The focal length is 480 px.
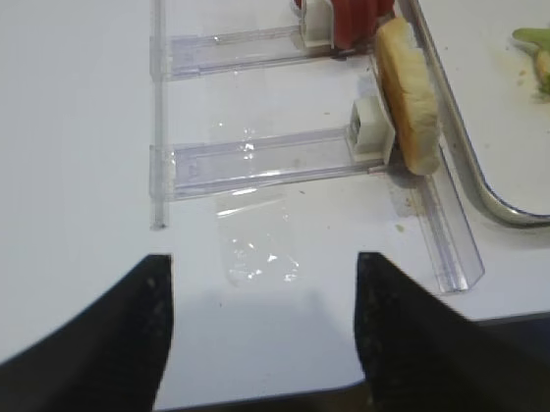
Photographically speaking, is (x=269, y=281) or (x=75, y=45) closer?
(x=269, y=281)

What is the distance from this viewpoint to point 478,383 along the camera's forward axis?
6.6 centimetres

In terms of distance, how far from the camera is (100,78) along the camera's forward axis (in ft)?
1.17

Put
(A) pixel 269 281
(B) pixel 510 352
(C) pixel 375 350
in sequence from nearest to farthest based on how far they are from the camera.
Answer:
(B) pixel 510 352
(C) pixel 375 350
(A) pixel 269 281

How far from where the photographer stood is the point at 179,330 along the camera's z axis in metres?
0.27

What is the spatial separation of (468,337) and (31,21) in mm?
424

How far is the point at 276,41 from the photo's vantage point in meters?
0.37

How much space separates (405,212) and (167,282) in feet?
0.71

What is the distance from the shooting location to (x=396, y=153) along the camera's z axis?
313 mm

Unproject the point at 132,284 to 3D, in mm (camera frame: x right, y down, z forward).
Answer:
(-29, 16, 99)

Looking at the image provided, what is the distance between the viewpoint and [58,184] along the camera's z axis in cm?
31.8

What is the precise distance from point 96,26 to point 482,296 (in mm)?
343

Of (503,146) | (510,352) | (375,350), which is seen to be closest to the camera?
(510,352)

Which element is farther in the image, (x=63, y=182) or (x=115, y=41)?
(x=115, y=41)

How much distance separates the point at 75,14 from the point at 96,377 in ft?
1.29

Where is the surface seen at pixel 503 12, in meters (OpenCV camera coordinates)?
(0.174, -0.148, 0.368)

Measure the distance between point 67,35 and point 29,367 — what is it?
373 millimetres

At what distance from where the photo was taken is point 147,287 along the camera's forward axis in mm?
98

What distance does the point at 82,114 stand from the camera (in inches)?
13.51

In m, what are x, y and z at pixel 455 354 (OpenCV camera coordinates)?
(0.027, 0.022, 0.074)

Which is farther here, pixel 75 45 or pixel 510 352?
pixel 75 45

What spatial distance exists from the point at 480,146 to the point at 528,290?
95mm

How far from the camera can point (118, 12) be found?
38.9 centimetres
